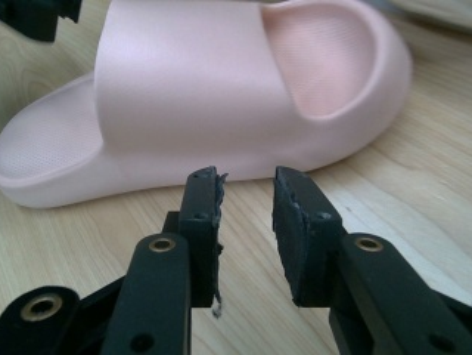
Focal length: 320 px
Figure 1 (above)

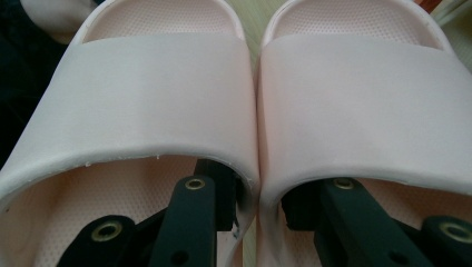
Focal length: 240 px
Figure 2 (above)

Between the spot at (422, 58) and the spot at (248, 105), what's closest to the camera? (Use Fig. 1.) the spot at (248, 105)
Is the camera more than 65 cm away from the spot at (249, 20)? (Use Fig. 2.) no
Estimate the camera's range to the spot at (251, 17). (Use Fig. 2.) 37.5 cm
